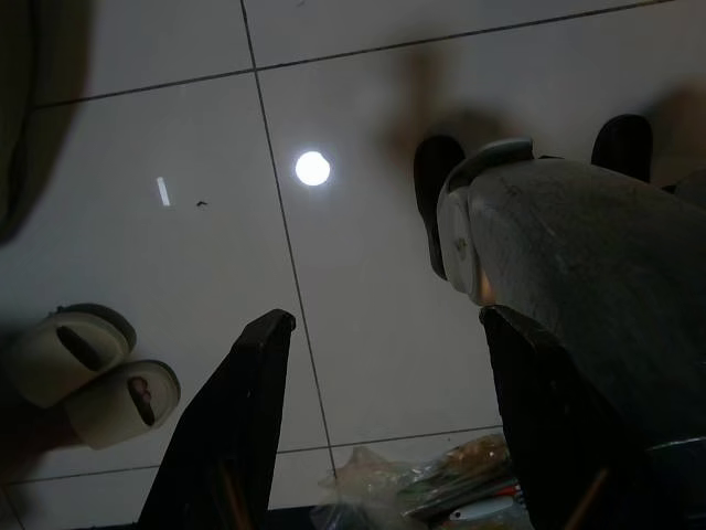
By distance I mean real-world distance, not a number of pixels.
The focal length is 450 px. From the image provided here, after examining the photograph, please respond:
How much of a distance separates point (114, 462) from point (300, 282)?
0.492 metres

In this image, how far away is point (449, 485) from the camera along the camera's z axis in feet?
2.503

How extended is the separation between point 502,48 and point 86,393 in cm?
75.2

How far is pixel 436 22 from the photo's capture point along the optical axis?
0.538 metres

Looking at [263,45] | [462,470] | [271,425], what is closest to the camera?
[271,425]

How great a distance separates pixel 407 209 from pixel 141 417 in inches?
19.99

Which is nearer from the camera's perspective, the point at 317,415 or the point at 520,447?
the point at 520,447

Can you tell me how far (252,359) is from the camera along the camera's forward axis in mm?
80

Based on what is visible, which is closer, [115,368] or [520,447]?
[520,447]

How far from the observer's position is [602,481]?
0.065 metres

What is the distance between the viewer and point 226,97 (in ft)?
1.916

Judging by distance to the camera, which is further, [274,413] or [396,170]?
[396,170]

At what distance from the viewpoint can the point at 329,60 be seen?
0.564m

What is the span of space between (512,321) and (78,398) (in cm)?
75.4

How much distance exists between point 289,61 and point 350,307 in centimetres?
34.3

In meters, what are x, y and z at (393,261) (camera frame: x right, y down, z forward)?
(0.049, -0.002, 0.640)

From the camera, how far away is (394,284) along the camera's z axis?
2.140 ft

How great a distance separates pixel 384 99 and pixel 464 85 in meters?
0.103

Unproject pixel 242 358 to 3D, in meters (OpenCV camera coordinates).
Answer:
(-0.021, 0.017, 0.081)

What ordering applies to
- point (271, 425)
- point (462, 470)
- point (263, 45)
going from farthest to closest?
point (462, 470) → point (263, 45) → point (271, 425)

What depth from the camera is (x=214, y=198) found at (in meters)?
0.617

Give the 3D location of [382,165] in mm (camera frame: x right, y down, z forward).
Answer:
(32, -129, 597)

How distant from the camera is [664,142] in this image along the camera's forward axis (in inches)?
22.51
